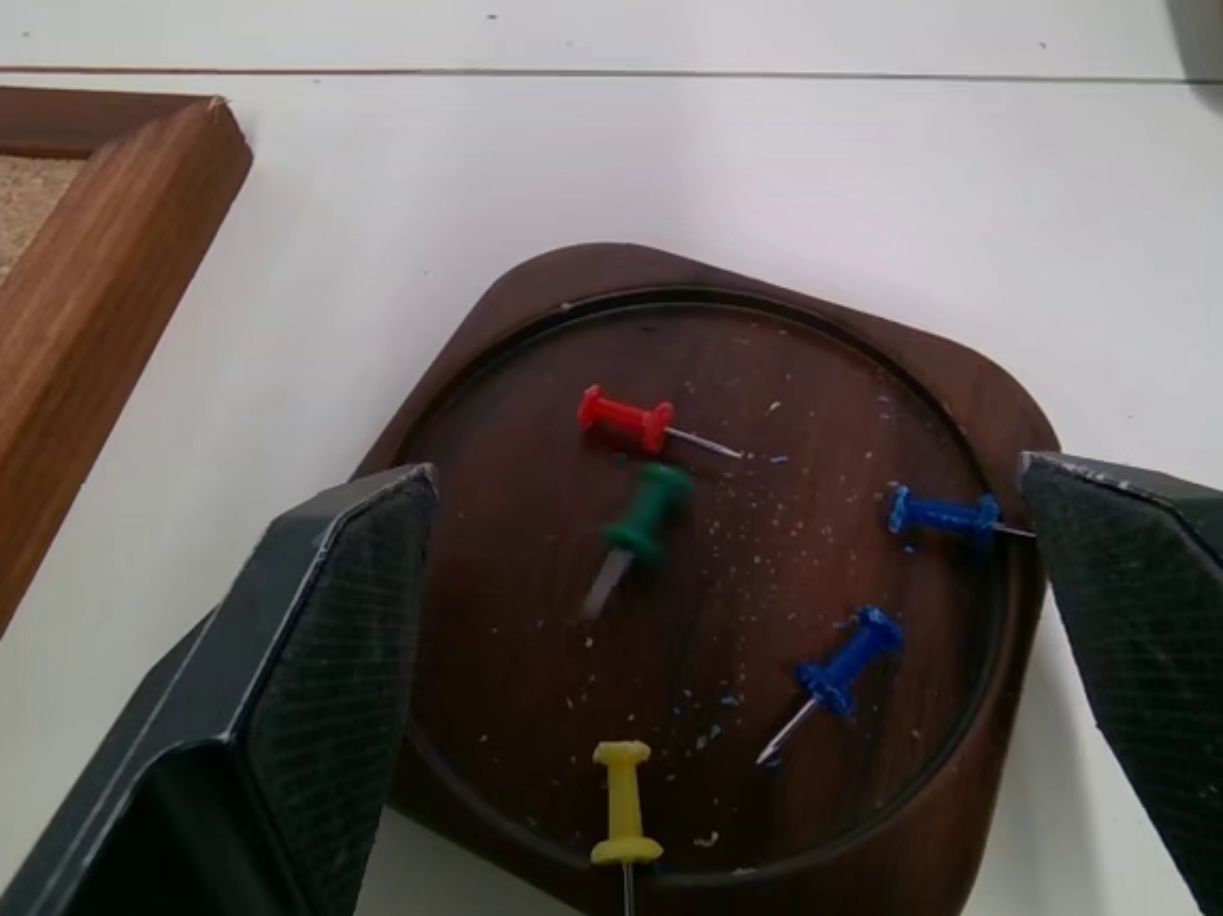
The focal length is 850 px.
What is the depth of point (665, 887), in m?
0.100
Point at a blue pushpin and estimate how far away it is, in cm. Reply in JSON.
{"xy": [827, 684], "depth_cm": 11.1}
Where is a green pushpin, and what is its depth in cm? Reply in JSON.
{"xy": [633, 540], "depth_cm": 12.3}
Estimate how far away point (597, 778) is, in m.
0.108
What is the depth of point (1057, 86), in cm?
19.3
